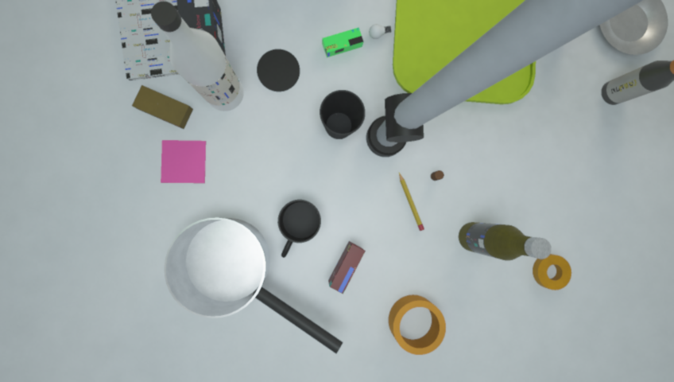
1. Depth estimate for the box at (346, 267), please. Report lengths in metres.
0.677 m.
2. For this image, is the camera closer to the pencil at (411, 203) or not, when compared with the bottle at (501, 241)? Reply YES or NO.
NO.
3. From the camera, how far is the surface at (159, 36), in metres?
0.731 m.
